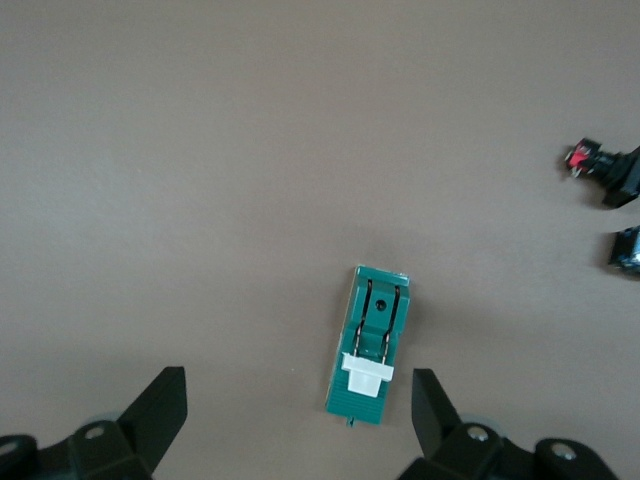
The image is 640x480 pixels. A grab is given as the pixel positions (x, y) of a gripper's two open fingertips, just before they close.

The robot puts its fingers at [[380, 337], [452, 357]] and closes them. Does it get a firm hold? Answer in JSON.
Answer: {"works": false, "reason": "finger_hits_object"}

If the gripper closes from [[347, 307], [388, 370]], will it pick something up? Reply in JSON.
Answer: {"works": false, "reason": "too_narrow"}

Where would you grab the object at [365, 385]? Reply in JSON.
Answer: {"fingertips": [[328, 331], [406, 350]]}

